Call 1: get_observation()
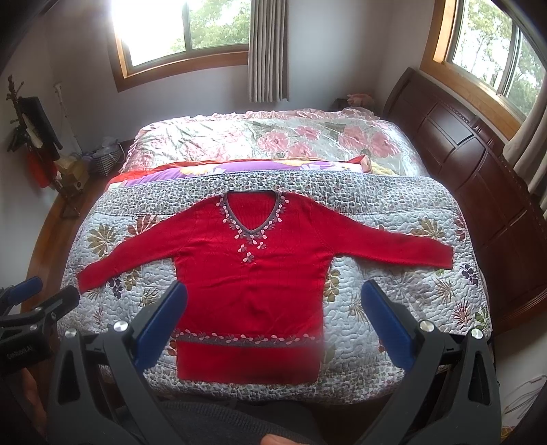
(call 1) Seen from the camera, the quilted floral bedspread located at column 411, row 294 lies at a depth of 0.5 m.
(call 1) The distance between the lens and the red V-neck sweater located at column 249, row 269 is 0.5 m.
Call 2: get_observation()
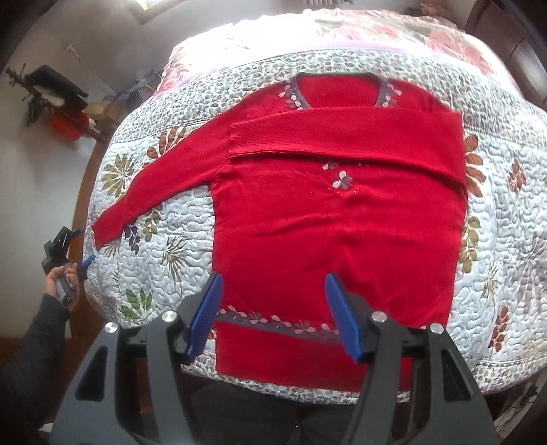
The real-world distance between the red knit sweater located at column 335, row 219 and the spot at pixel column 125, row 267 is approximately 0.5 m.
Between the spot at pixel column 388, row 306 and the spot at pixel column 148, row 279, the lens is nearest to the spot at pixel column 388, row 306.
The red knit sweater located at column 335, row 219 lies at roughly 0.3 m from the camera.
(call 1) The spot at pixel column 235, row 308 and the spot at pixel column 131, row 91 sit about 2.2 m from each other.
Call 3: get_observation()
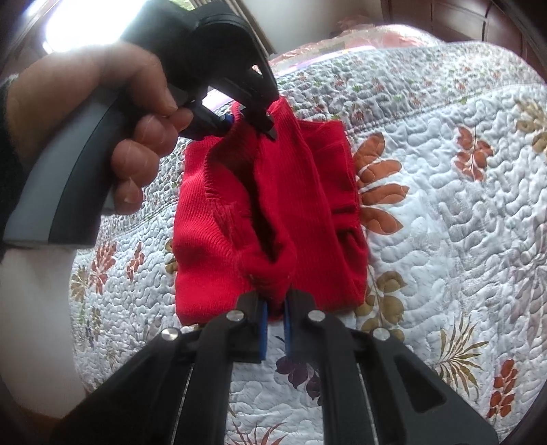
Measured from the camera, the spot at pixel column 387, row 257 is 0.2 m away.
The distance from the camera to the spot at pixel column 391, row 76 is 0.2 m.
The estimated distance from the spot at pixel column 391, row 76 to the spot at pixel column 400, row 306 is 0.3 m.
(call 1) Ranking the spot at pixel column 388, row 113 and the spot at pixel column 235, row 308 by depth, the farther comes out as the spot at pixel column 388, row 113.
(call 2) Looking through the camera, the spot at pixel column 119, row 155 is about 0.5 m away.
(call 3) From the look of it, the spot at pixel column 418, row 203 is 0.2 m from the camera.
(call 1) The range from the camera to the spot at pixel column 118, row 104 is 1.5 m.
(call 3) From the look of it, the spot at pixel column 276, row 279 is 0.1 m from the camera.
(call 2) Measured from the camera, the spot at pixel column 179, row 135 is 0.4 m away.
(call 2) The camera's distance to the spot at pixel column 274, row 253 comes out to 0.3 m.
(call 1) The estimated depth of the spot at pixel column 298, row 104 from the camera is 1.8 m.
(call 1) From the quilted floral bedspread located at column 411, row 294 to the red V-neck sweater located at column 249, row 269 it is 0.5 m.
